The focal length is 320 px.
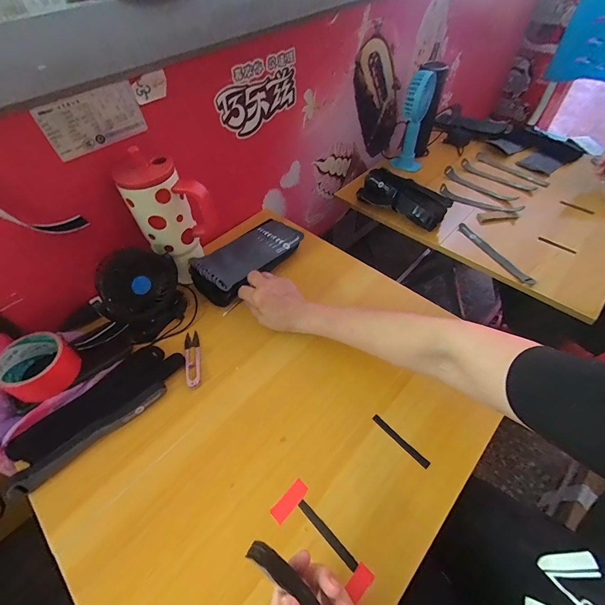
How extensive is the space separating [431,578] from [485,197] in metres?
0.80

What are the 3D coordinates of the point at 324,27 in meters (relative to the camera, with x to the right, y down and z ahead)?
(0.039, -0.495, 0.569)

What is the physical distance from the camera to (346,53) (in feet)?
2.10

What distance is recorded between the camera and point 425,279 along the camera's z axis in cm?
124.1

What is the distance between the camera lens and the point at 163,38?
0.41m

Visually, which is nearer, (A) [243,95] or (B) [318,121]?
(A) [243,95]

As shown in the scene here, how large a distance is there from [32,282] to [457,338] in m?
0.61

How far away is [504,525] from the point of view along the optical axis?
42.2 cm

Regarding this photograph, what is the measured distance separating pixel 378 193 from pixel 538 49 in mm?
983

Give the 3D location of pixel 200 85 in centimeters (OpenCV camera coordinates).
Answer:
(-15.7, -33.4, 48.6)

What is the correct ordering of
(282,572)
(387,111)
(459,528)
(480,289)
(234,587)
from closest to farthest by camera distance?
(282,572) → (234,587) → (459,528) → (387,111) → (480,289)

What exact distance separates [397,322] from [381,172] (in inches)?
20.26

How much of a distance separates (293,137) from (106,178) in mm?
388

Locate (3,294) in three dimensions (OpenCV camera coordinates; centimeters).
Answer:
(-44.2, -1.3, 46.7)

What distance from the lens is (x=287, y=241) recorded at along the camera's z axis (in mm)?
605

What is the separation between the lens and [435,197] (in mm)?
711

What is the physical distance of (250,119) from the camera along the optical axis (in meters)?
0.58

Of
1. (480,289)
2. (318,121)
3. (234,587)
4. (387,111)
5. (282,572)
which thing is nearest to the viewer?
(282,572)

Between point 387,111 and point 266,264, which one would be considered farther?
point 387,111

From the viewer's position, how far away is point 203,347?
0.51 metres

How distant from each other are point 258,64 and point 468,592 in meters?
0.84

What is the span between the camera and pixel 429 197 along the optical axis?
0.71 metres
